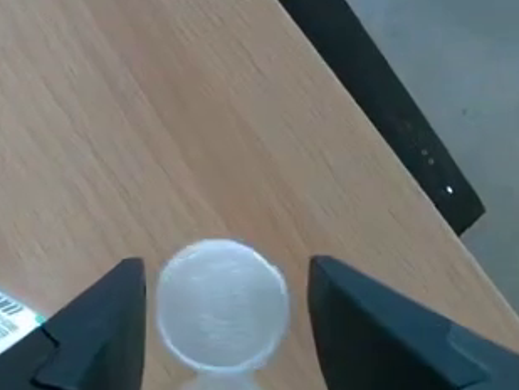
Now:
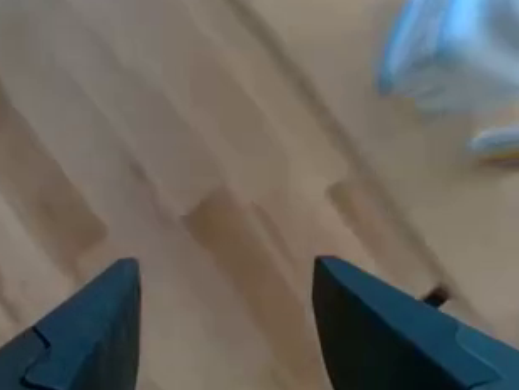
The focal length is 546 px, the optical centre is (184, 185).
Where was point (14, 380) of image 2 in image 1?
on the gripper
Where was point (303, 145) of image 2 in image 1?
hidden
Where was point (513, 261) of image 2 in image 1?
out of view
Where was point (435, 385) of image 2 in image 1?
on the gripper
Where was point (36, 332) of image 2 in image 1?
on the gripper
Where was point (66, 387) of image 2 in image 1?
on the gripper
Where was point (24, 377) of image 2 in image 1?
on the gripper
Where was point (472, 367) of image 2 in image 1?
on the gripper
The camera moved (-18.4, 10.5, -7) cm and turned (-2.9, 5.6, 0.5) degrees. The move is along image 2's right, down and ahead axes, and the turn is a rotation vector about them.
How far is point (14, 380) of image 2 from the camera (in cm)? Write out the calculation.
Match in image 1: it moves with the camera, so can't triangulate
Depth ≈ 5.9 cm
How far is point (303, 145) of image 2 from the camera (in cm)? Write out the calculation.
Match in image 1: hidden, so can't triangulate
Depth ≈ 38.4 cm
